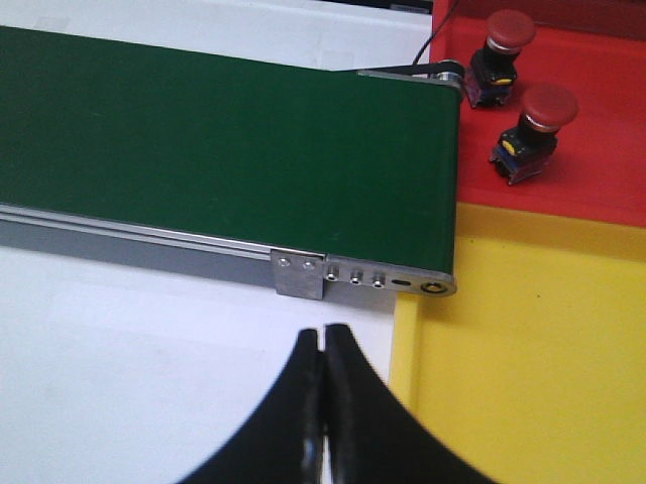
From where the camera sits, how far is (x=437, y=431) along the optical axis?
0.318 metres

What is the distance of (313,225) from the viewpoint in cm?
30.9

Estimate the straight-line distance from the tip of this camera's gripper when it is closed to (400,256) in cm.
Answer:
19.0

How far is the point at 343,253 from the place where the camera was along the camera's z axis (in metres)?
0.300

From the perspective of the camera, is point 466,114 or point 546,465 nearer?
point 546,465

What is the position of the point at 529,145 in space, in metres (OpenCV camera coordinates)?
(0.155, -0.063, 0.369)

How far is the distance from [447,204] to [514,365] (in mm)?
120

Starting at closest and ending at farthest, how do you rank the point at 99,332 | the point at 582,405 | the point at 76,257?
1. the point at 582,405
2. the point at 99,332
3. the point at 76,257

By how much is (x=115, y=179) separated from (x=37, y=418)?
16.0 centimetres

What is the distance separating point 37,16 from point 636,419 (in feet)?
1.998

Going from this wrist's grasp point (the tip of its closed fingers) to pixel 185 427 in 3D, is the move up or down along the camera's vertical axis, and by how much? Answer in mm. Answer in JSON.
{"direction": "down", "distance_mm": 93}

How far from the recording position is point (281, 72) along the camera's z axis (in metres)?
0.368

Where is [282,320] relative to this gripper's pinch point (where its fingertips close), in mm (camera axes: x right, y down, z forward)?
(-30, 32, 237)

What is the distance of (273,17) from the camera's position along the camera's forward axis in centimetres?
49.7

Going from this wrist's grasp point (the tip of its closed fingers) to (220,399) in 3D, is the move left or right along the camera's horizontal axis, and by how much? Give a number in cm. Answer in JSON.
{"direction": "left", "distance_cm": 6.8}

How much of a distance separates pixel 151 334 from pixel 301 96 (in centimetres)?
19.8

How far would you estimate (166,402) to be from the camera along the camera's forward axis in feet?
1.067

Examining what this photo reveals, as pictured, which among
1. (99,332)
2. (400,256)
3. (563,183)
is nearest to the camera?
(400,256)

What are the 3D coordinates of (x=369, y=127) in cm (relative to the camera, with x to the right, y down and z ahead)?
(3.5, -7.2, 34.6)

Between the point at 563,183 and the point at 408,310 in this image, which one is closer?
the point at 408,310

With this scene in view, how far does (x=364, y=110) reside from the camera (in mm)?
353

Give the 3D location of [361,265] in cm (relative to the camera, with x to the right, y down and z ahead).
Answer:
(2.5, 2.1, 29.7)

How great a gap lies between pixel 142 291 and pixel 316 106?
7.20 inches

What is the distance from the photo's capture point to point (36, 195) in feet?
1.034

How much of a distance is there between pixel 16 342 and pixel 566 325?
14.95 inches

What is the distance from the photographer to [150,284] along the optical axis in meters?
0.364

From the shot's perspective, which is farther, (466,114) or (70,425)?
(466,114)
